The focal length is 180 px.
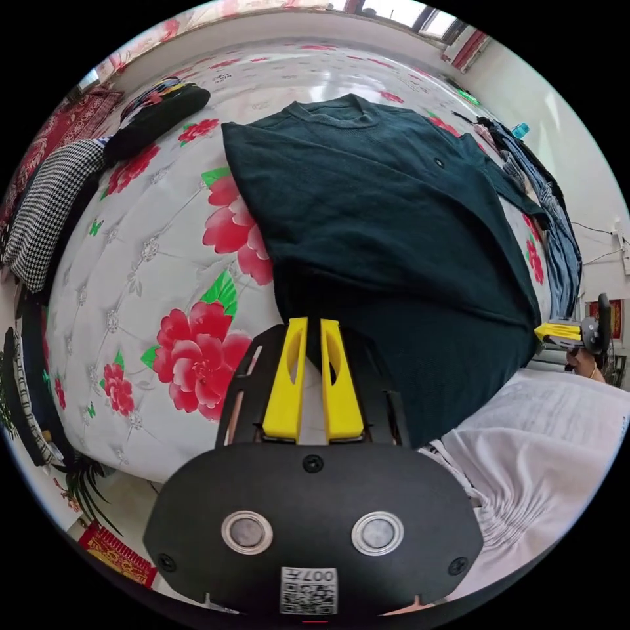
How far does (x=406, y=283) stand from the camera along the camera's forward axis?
168 millimetres

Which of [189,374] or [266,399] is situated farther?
[189,374]

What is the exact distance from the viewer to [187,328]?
162 mm

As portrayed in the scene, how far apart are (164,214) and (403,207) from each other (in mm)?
293

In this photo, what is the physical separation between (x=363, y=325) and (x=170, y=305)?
20.2 centimetres

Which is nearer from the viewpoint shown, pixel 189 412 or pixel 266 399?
pixel 266 399

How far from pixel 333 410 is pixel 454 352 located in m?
0.198

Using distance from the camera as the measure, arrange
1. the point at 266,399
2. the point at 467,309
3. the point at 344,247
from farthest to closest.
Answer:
the point at 467,309, the point at 344,247, the point at 266,399

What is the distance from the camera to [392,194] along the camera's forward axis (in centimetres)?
17.8

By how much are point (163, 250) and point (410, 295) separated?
28.2cm

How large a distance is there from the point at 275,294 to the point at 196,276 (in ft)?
0.301

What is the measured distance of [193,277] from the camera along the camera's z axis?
0.164m

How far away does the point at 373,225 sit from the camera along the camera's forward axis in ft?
0.566

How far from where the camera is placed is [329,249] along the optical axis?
149mm

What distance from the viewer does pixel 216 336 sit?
165 millimetres

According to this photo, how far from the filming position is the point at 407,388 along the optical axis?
176 millimetres

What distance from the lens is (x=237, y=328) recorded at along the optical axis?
0.547 ft

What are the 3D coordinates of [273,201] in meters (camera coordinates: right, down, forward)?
(-0.043, -0.116, 0.158)

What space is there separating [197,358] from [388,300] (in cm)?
20.1

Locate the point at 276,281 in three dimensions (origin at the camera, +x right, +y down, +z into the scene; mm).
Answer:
(-33, -32, 149)

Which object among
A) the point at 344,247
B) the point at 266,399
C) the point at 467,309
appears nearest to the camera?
the point at 266,399

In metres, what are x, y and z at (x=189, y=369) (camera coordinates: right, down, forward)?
(-0.132, 0.051, 0.160)
